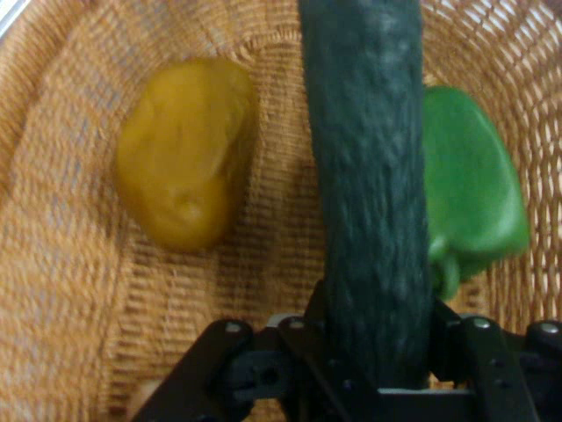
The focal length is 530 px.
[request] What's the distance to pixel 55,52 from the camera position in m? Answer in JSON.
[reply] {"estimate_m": 0.231}
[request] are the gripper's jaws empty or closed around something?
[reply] closed around something
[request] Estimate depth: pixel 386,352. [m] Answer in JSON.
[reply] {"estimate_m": 0.143}
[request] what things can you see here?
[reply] cucumber, green bell pepper, yellow-brown potato, woven basket, black gripper
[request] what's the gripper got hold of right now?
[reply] it's holding a dark green cucumber.
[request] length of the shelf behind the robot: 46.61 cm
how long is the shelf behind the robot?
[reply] 46.61 cm
